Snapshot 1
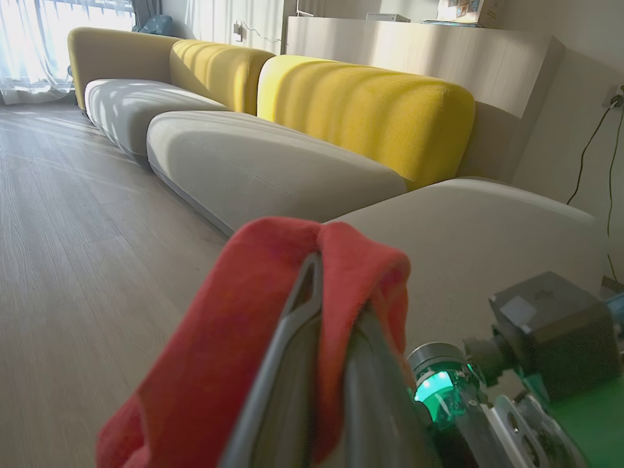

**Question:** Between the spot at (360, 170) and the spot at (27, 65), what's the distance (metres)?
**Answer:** around 3.45 m

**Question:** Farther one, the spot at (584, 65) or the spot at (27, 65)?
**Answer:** the spot at (27, 65)

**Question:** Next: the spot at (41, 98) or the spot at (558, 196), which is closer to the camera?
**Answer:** the spot at (558, 196)

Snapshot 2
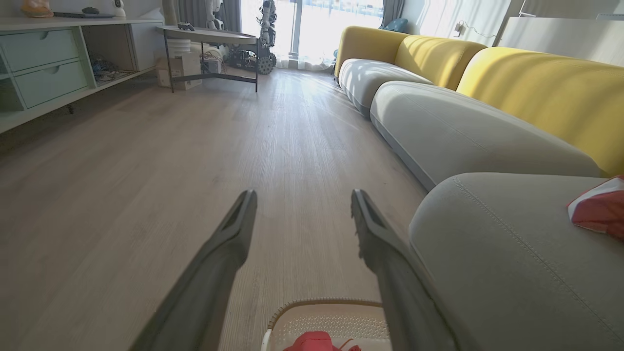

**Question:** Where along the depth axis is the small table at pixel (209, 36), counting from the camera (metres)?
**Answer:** around 1.86 m

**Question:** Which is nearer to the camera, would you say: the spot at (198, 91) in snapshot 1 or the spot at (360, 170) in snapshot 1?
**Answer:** the spot at (360, 170) in snapshot 1

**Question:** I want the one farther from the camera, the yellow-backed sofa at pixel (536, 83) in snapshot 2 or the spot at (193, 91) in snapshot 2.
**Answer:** the spot at (193, 91) in snapshot 2

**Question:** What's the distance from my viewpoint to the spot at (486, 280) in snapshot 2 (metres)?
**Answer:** around 0.44 m

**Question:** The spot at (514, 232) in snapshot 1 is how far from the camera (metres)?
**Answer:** around 0.73 m

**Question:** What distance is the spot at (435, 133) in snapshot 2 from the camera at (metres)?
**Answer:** around 1.03 m

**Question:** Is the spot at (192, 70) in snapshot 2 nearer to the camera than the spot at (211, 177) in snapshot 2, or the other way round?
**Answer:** the spot at (211, 177) in snapshot 2

